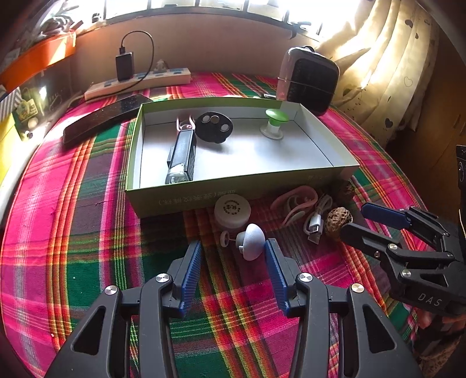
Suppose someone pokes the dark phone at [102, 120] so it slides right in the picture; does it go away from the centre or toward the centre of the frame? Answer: Toward the centre
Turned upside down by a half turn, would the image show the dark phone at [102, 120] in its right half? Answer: Yes
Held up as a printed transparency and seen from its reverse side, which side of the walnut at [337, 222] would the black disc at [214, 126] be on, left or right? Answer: Right
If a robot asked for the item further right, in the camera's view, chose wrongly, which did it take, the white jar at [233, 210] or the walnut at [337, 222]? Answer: The white jar
